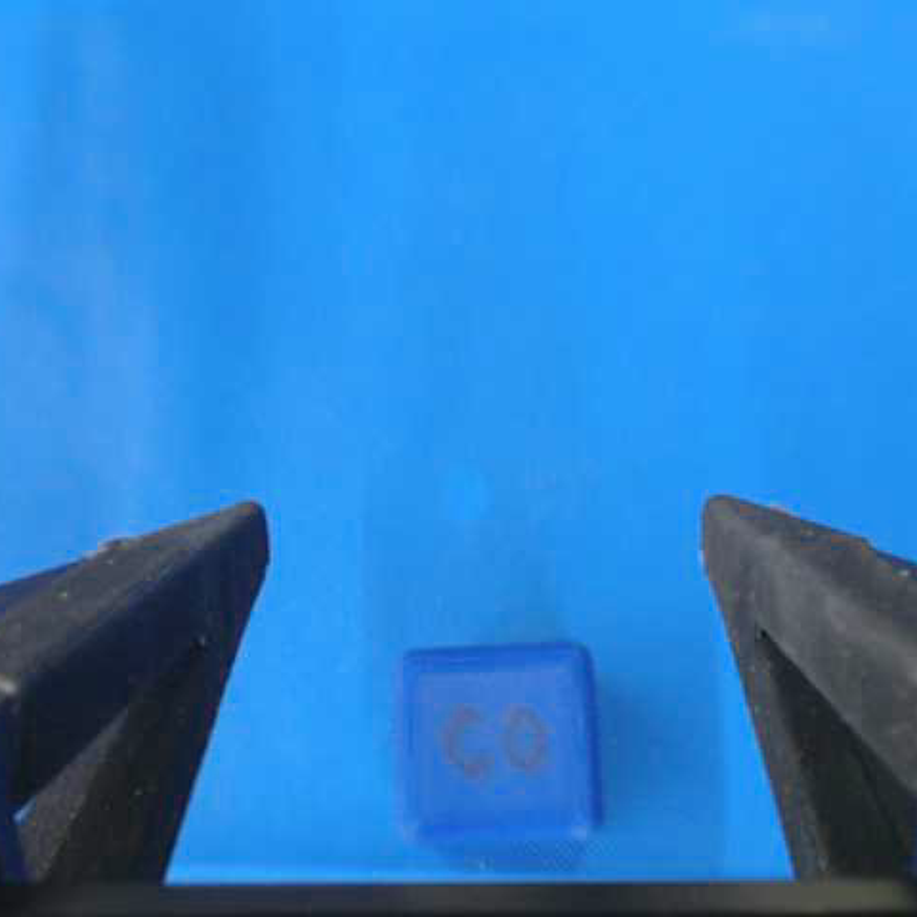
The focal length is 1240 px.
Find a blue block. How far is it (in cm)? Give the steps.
Pixel: (499, 742)
Endpoints: (402, 758), (597, 750)
Span in pixels = sqrt((597 - 402)^2 + (758 - 750)^2) = 195 px
Real span: about 3.4 cm
Depth = focal length * real span / span in pixels = 1240 * 3.4 / 195 = 21.6 cm
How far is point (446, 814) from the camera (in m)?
0.215
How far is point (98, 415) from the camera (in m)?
0.307
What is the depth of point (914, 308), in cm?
30.9
